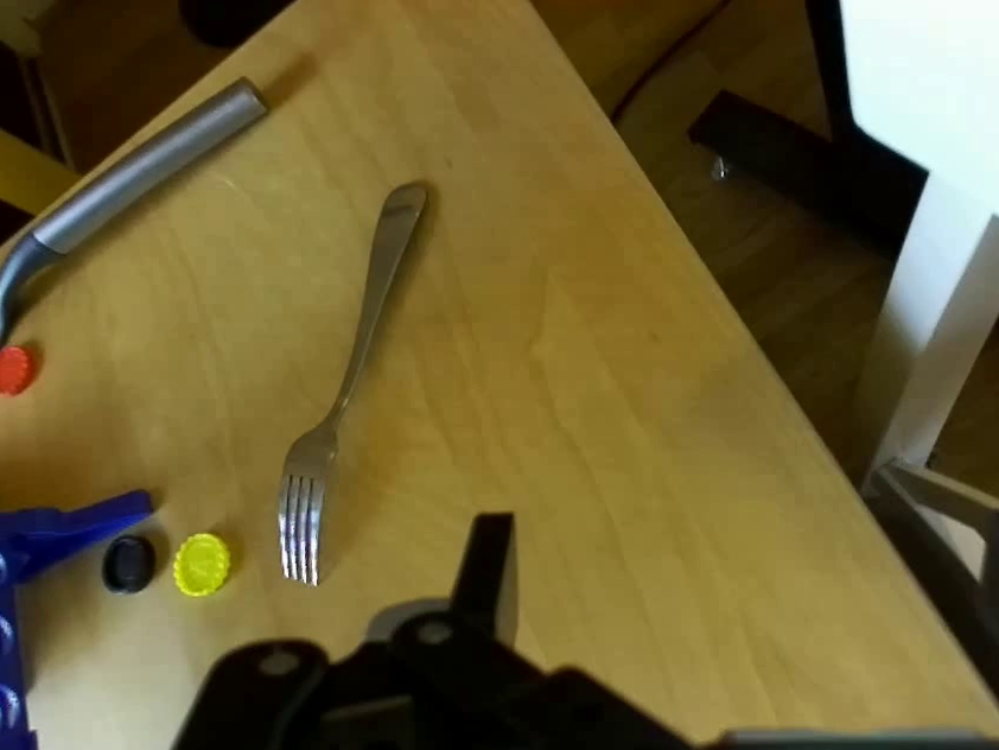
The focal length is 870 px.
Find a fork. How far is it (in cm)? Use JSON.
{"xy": [351, 368], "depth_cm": 44.5}
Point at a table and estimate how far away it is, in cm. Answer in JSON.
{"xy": [540, 343], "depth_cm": 41.3}
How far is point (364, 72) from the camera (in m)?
0.492
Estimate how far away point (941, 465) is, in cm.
111.0
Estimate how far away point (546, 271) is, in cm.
42.1
